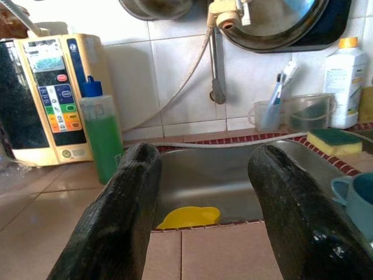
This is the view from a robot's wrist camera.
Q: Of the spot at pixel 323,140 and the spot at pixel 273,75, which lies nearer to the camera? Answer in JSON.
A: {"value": "spot at pixel 323,140"}
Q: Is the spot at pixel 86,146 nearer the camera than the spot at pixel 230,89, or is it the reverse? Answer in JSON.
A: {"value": "spot at pixel 86,146"}
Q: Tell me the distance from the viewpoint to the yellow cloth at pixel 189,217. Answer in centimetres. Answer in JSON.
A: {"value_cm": 51.1}
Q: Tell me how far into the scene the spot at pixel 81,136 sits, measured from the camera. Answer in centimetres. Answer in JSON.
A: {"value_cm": 50.8}
